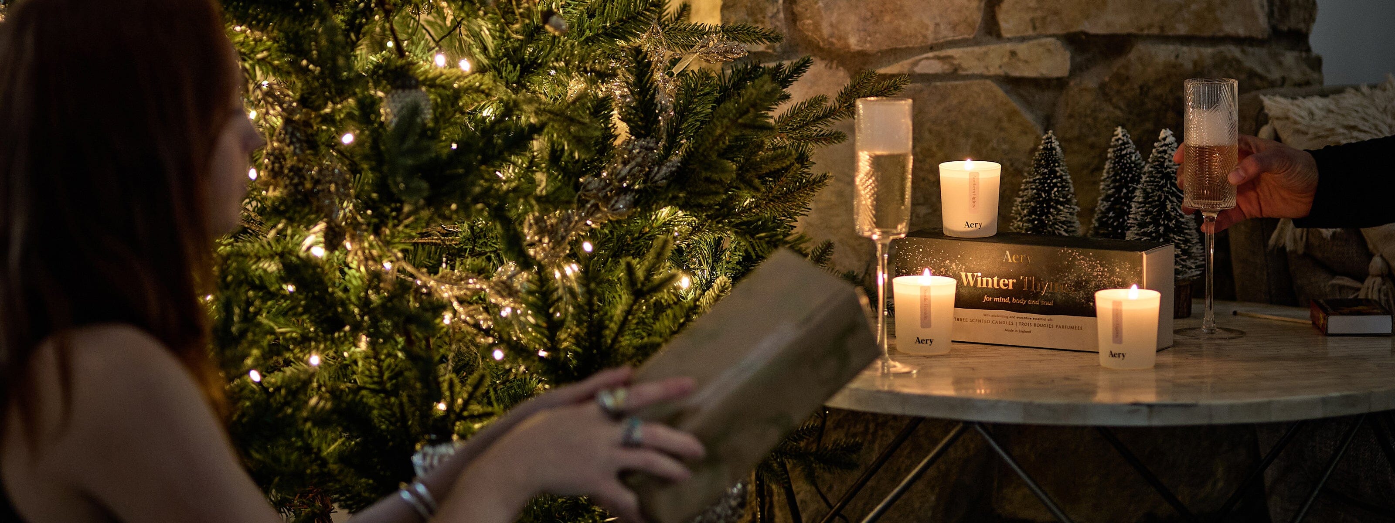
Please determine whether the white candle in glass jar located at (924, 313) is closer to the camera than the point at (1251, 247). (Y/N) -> Y.
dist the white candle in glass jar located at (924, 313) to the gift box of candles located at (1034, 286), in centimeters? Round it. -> About 10 cm.
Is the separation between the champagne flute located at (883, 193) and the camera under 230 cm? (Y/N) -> Y.
